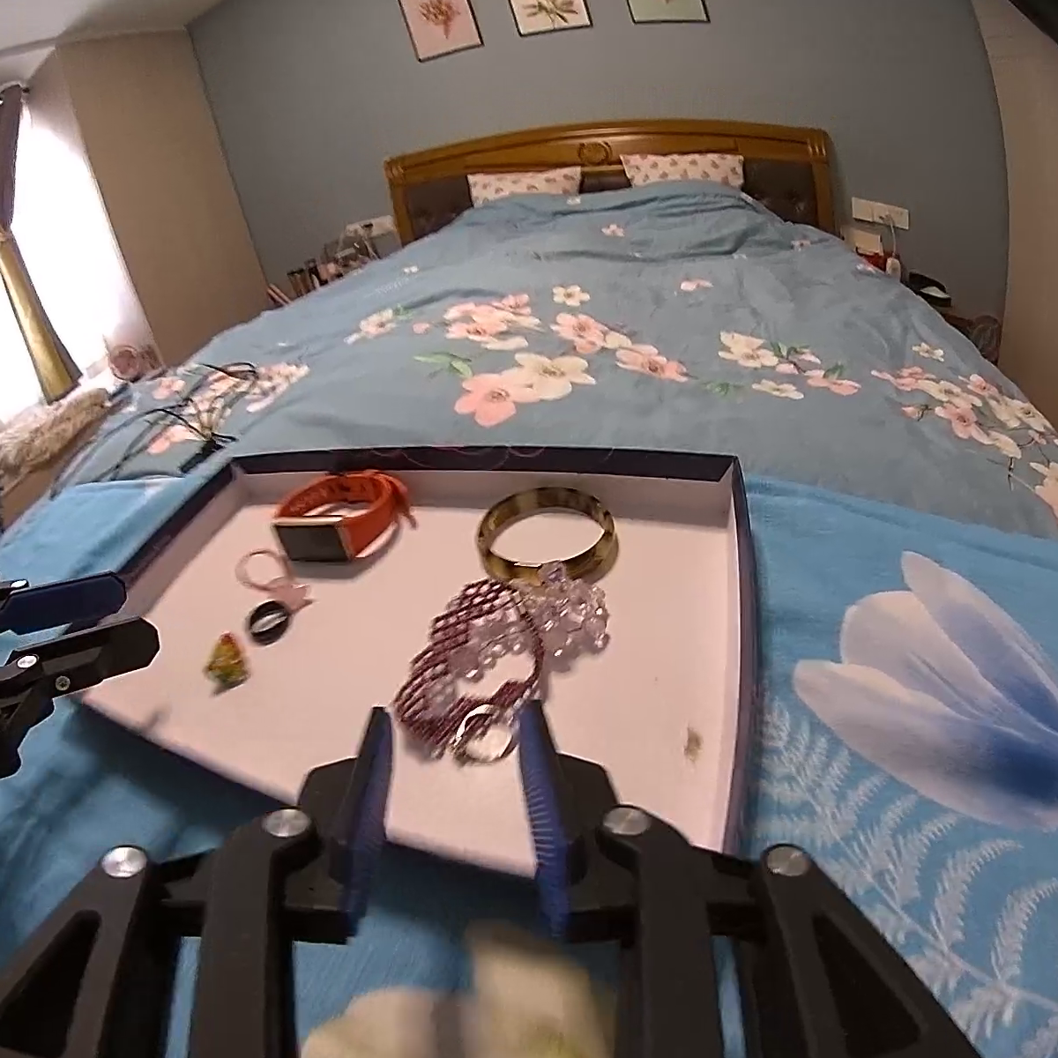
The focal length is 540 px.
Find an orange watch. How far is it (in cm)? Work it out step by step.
Location: (334, 538)
Edge pixels: (282, 547), (403, 484)
Apparent span = sqrt((403 - 282)^2 + (547 - 484)^2) = 136 px
Actual span: about 6.9 cm
Distance = focal length * actual span / apparent span = 540 * 6.9 / 136 = 27.4 cm
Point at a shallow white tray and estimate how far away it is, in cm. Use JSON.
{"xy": [672, 673], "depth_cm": 17.8}
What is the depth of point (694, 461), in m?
0.221
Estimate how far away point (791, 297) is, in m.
0.737
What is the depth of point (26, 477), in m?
1.617
